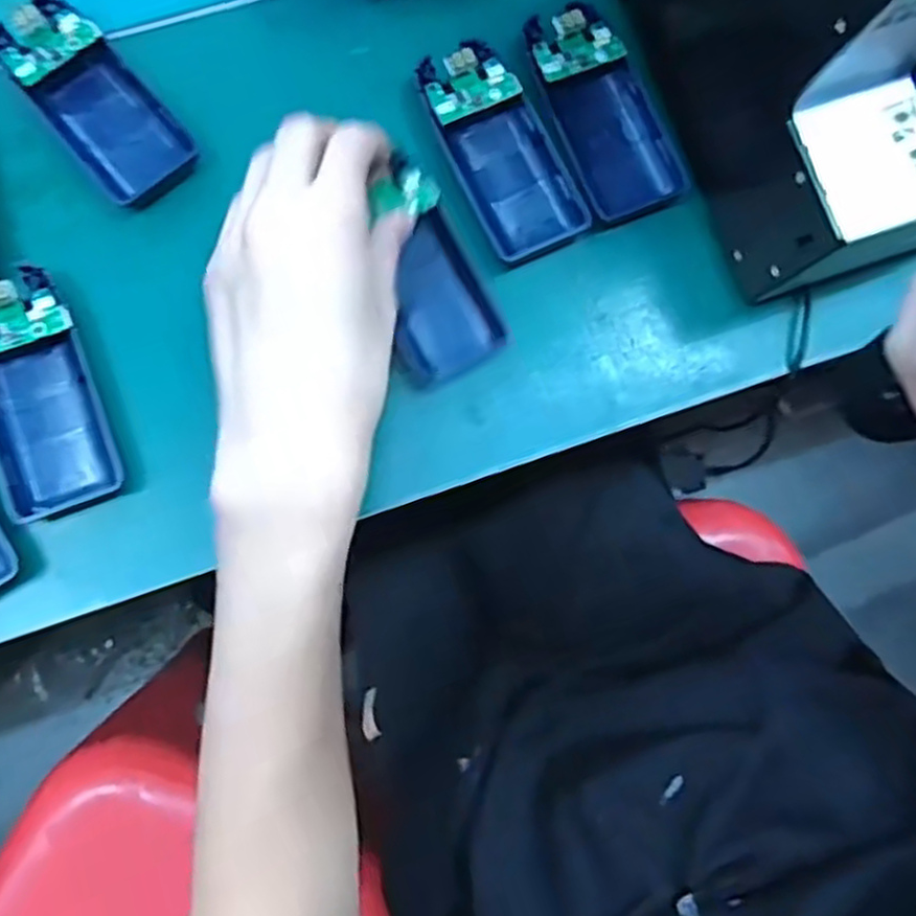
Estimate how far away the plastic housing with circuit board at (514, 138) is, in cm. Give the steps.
Opposite edges: (453, 50), (552, 250)
Real size: about 10.0 cm
Size in pixels = sqrt((552 - 453)^2 + (250 - 50)^2) = 223 px
Focal length: about 790 px
Distance = focal length * real size / size in pixels = 790 * 10.0 / 223 = 35.4 cm
